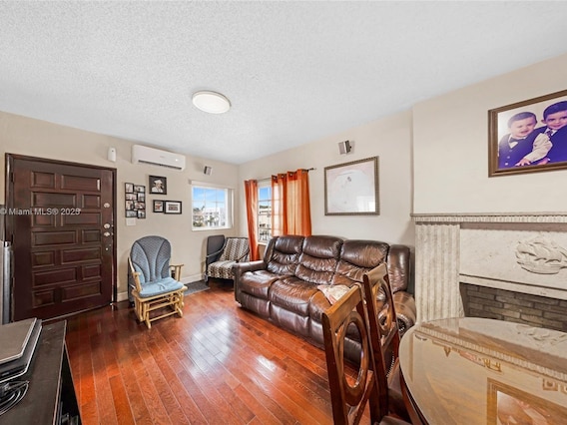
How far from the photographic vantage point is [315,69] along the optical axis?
5.88 ft

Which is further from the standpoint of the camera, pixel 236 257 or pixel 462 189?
pixel 236 257

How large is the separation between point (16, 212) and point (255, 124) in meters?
2.97

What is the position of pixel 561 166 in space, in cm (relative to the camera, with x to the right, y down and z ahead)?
(209, -35, 176)

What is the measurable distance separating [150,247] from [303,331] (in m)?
2.41

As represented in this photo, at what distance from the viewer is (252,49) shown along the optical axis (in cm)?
153

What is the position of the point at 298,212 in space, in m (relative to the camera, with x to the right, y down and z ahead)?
(0.23, -0.01, 3.60)

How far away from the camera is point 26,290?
7.62 feet

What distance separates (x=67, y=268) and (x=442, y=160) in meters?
4.56

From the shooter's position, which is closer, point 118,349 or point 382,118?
point 118,349

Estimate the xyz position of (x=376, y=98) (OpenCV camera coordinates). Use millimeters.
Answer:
(958, -1194, 2305)

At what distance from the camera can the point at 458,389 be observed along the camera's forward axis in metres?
0.86

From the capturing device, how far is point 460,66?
1.85m

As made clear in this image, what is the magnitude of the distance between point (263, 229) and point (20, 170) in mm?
3387

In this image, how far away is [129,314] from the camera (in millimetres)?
2679

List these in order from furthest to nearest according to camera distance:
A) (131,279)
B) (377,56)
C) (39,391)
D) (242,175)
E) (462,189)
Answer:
1. (242,175)
2. (131,279)
3. (462,189)
4. (377,56)
5. (39,391)

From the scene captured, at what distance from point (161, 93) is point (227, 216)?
298cm

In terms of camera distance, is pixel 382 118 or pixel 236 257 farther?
pixel 236 257

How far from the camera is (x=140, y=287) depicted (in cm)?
245

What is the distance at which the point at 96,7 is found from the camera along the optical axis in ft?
3.83

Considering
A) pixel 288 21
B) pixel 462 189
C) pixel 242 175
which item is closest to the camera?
pixel 288 21

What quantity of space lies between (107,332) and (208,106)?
8.81 ft

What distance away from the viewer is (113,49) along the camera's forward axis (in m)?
1.45
